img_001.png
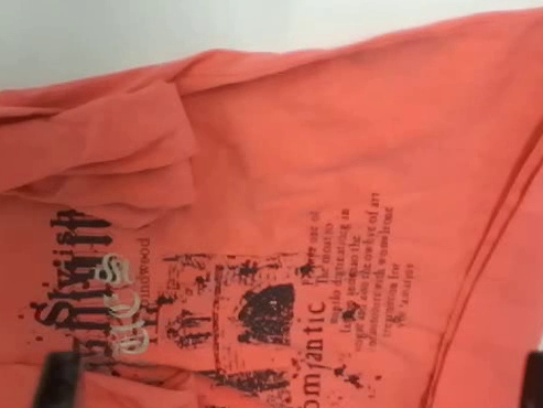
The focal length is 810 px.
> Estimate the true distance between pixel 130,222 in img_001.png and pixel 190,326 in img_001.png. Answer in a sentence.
The straight-line distance between pixel 130,222 in img_001.png and pixel 190,326 in img_001.png is 88 millimeters.
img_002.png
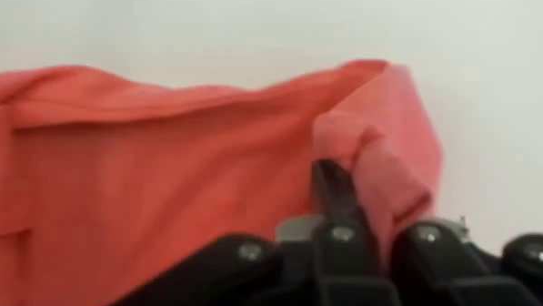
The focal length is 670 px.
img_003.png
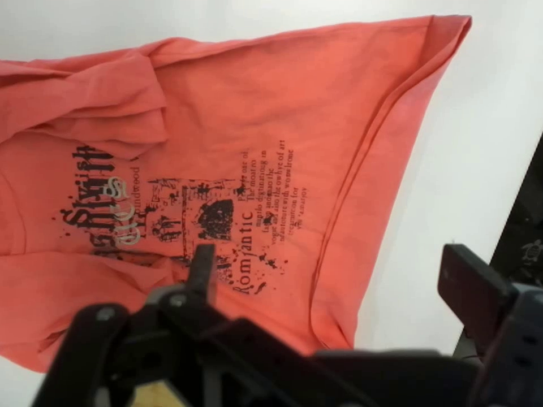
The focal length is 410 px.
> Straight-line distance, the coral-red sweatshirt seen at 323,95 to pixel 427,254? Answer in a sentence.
In the real scene, the coral-red sweatshirt seen at 323,95 and pixel 427,254 are separated by 215 millimeters, point to point.
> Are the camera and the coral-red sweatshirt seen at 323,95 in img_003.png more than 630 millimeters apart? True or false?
false
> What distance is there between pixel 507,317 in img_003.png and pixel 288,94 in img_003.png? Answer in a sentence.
In the real scene, pixel 507,317 in img_003.png and pixel 288,94 in img_003.png are separated by 306 millimeters, point to point.
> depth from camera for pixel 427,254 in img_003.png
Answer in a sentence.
Pixel 427,254 in img_003.png appears at a camera distance of 467 millimeters.
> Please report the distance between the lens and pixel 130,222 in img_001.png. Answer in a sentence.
Seen from the camera, pixel 130,222 in img_001.png lies at a depth of 506 millimeters.
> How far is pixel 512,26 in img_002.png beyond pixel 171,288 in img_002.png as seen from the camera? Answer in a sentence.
The difference in camera distance, pixel 512,26 in img_002.png minus pixel 171,288 in img_002.png, is 126 millimeters.
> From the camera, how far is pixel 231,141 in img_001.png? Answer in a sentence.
The scene depth at pixel 231,141 in img_001.png is 493 millimeters.
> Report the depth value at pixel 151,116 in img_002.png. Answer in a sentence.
The estimated depth of pixel 151,116 in img_002.png from the camera is 207 millimeters.
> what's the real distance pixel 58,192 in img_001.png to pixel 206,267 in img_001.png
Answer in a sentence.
Pixel 58,192 in img_001.png and pixel 206,267 in img_001.png are 110 millimeters apart.
